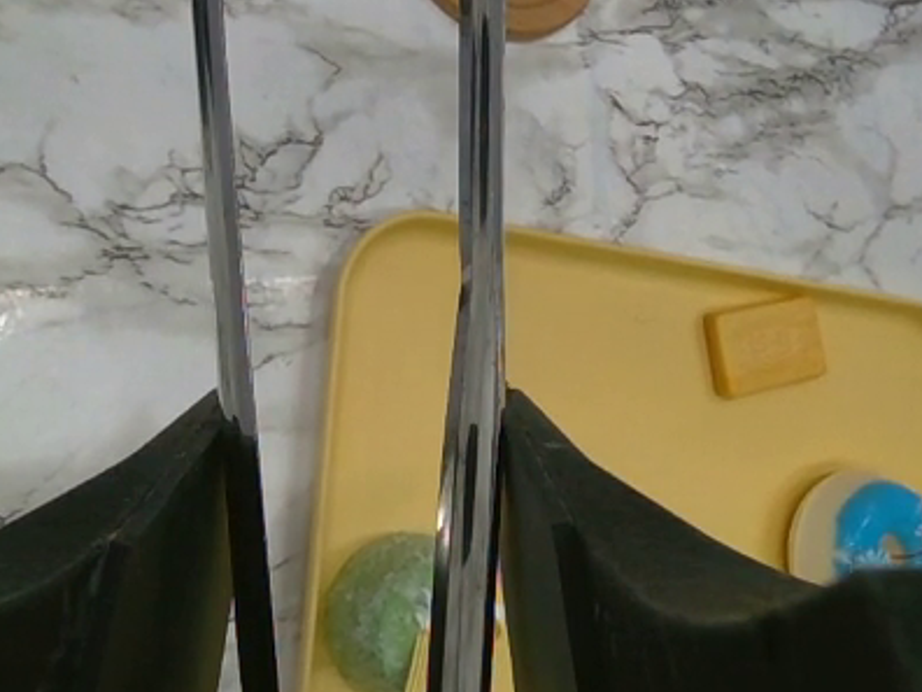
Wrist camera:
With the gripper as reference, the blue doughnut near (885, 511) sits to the right.
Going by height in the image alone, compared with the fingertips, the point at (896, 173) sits higher.
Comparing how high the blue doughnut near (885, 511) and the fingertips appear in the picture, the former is lower.
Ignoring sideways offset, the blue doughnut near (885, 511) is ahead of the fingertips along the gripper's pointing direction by 85 millimeters.
